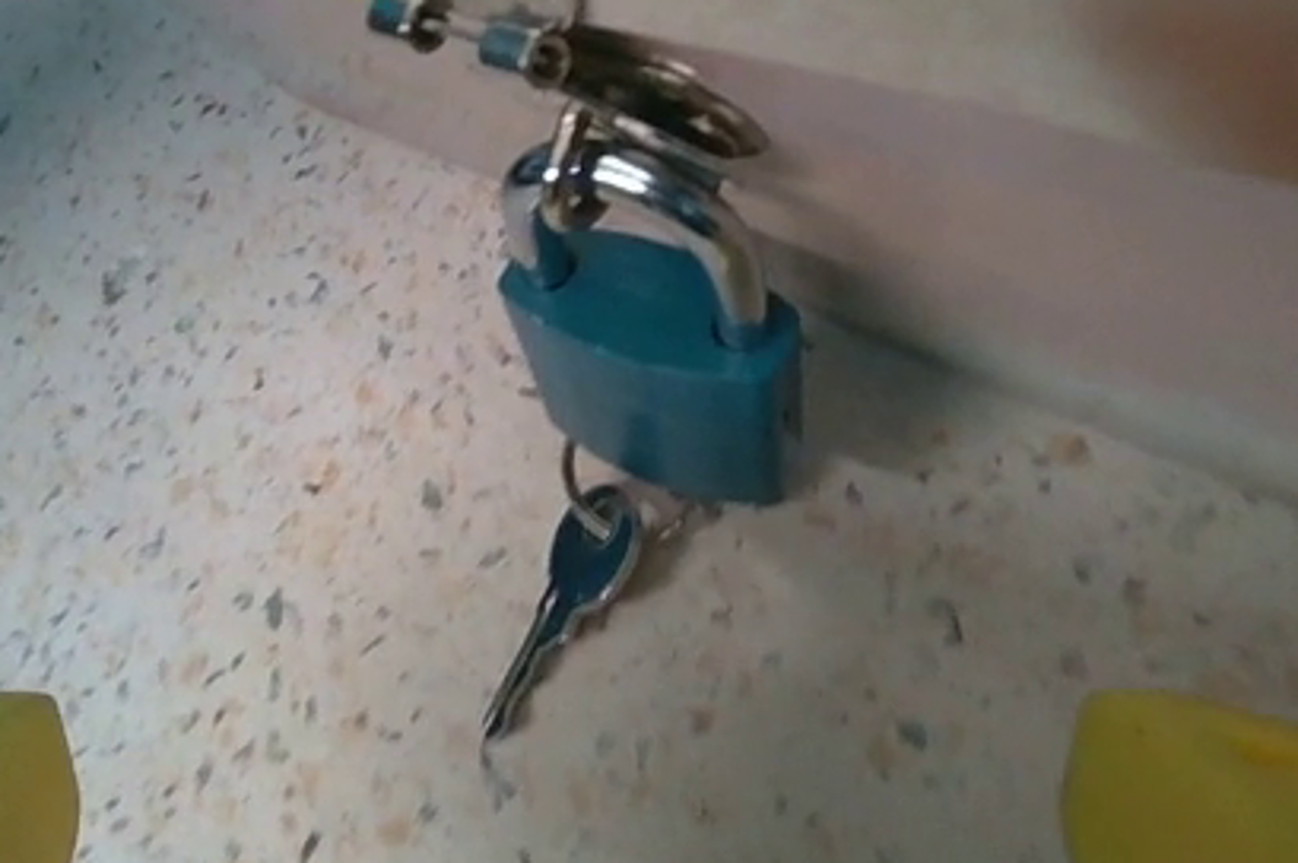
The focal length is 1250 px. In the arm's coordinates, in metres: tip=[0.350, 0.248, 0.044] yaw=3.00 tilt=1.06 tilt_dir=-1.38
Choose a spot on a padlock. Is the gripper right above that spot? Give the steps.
Padlock: pixel (664, 353)
Spot straight below the gripper: (741, 804)
Error right in the picture ~ 0.012 m (measured parallel to the ground, though from here the point appears left of the landing spot)
Error up in the picture ~ 0.029 m
Picture right, in the arm's axes = (cos(yaw), sin(yaw)) = (cos(3.00), sin(3.00)) = (-0.990, 0.141)
Picture up, in the arm's axes = (-sin(yaw), cos(yaw)) = (-0.141, -0.990)
Move = error right * picture right + error up * picture up = 0.012 * (-0.990, 0.141) + 0.029 * (-0.141, -0.990) = (-0.016, -0.027) m
Goal = tip + move = (0.350, 0.248) + (-0.016, -0.027) = (0.334, 0.221) m
Length of the move = sqrt((-0.016)**2 + (-0.027)**2) = 0.031 m
Lined up (within 0.02 m)? 0.031 >= 0.02, so no
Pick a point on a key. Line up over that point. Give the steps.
Key: pixel (588, 569)
Spot straight below the gripper: (741, 804)
Error right in the picture ~ -0.015 m
Error up in the picture ~ 0.025 m
Picture right, in the arm's axes = (cos(yaw), sin(yaw)) = (cos(3.00), sin(3.00)) = (-0.990, 0.141)
Picture up, in the arm's axes = (-sin(yaw), cos(yaw)) = (-0.141, -0.990)
Move = error right * picture right + error up * picture up = -0.015 * (-0.990, 0.141) + 0.025 * (-0.141, -0.990) = (0.011, -0.027) m
Goal = tip + move = (0.350, 0.248) + (0.011, -0.027) = (0.361, 0.221) m
Length of the move = sqrt(0.011**2 + (-0.027)**2) = 0.029 m
Lined up before moving (within 0.02 m)? 0.029 >= 0.02, so no
